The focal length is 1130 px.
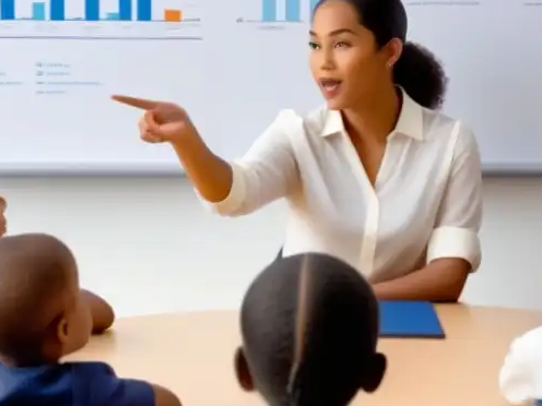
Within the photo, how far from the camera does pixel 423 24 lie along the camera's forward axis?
3279 mm

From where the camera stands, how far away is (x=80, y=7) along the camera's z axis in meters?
3.31

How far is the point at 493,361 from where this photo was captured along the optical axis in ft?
6.66

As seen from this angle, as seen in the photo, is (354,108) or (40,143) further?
(40,143)

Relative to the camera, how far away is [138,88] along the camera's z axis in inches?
131

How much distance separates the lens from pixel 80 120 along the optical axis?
3364 mm

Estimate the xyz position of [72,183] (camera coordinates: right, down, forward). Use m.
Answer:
(-0.60, -0.06, 3.44)

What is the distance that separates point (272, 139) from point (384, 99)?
299mm

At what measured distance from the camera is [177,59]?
3322 millimetres

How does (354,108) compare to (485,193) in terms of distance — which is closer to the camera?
(354,108)

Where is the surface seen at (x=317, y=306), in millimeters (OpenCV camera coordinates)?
(50, 111, 1231)

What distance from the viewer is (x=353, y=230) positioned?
2.71m

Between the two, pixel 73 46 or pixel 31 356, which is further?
pixel 73 46

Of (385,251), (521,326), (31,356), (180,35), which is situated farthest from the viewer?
(180,35)

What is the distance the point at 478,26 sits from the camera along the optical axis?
129 inches

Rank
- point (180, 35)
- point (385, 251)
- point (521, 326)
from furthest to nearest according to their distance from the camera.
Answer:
point (180, 35), point (385, 251), point (521, 326)

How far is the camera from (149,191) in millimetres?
3444

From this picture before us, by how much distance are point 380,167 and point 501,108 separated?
28.0 inches

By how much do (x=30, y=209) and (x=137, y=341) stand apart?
4.44ft

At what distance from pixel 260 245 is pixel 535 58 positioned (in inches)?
39.2

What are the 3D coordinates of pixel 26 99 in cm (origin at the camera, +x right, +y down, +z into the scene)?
(-72, -31, 336)

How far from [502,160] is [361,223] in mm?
783

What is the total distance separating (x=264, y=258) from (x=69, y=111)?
74 cm
